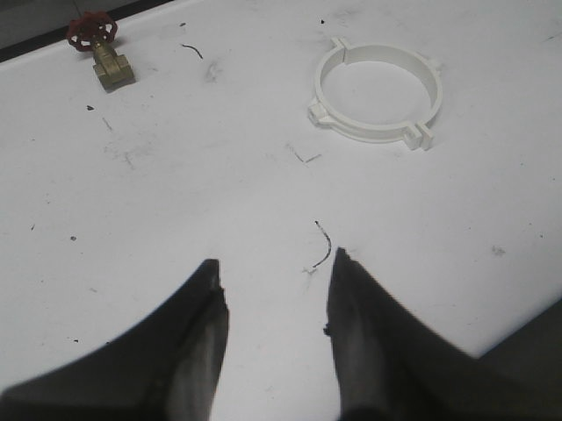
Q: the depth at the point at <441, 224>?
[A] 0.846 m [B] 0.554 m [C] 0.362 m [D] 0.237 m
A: C
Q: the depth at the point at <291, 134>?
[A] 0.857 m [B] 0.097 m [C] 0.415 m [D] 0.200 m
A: C
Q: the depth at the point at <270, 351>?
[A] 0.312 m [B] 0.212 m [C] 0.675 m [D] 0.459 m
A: A
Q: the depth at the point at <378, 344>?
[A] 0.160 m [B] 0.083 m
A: B
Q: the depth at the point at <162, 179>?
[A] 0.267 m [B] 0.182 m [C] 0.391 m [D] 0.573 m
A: C
